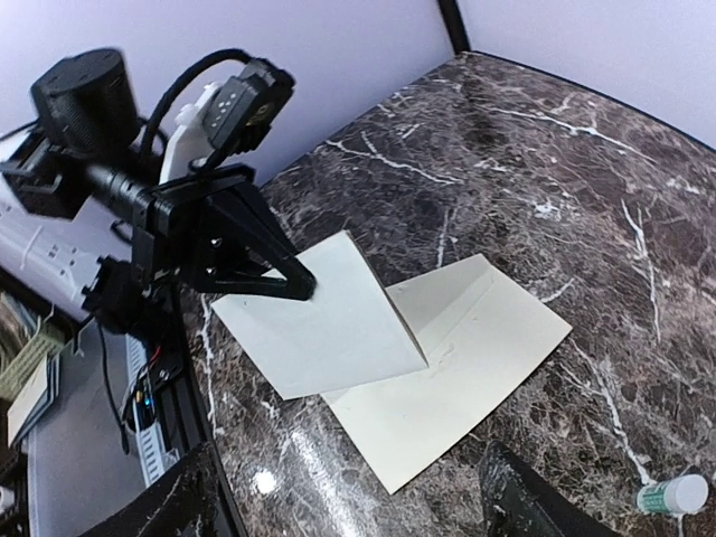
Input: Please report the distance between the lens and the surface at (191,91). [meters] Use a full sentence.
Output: The distance from the camera to the surface at (191,91) is 0.543 meters.
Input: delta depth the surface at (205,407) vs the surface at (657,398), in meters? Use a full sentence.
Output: Seen from the camera, the surface at (205,407) lies further off than the surface at (657,398) by about 0.191 meters.
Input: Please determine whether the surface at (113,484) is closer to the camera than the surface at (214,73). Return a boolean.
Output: True
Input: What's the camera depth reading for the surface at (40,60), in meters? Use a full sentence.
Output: From the viewpoint of this photo, the surface at (40,60) is 0.387 meters away.
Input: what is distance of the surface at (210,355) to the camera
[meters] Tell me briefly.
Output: The depth at the surface at (210,355) is 0.472 meters.
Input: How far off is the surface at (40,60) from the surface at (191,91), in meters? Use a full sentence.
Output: The surface at (191,91) and the surface at (40,60) are 0.260 meters apart.
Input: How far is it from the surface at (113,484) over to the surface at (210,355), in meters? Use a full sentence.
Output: Taking depth into account, the surface at (113,484) and the surface at (210,355) are 0.247 meters apart.
